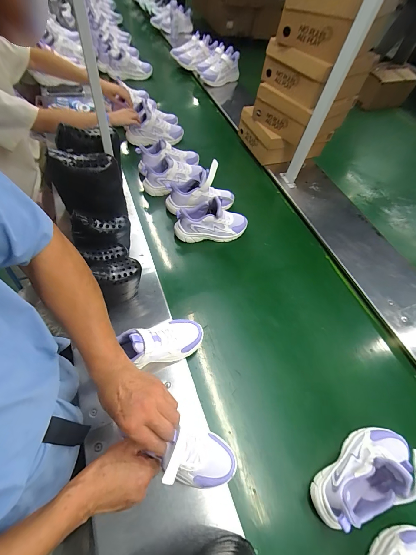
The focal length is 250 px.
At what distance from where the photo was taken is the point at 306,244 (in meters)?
0.881

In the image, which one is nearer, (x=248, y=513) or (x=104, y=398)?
(x=104, y=398)

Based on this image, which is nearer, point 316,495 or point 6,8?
point 316,495

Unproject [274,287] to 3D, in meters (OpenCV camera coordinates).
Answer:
(0.202, 0.032, 0.778)

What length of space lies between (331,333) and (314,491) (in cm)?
37.0

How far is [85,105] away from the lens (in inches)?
42.91

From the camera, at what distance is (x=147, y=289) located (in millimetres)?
685

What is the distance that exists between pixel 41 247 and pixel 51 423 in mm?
241

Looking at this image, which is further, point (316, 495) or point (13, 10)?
point (13, 10)

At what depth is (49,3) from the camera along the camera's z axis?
1366 mm

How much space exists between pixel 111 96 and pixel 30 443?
117.3 cm

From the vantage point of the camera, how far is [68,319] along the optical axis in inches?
13.56

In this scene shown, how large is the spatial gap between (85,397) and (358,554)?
62.0 cm

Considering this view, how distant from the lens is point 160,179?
87.3cm

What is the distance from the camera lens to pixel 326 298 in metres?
0.782

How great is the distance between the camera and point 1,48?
2.701 feet

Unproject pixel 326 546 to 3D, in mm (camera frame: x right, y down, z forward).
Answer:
(218, 496, 470)

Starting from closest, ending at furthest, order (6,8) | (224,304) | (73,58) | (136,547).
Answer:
(136,547), (224,304), (6,8), (73,58)

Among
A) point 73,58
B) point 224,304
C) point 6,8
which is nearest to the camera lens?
point 224,304

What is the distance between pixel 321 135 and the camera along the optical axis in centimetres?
100.6

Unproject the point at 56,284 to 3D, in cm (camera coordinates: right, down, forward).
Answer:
(-20.3, 1.0, 33.5)

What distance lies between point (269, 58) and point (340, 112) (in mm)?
323

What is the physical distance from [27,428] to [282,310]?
2.057 ft
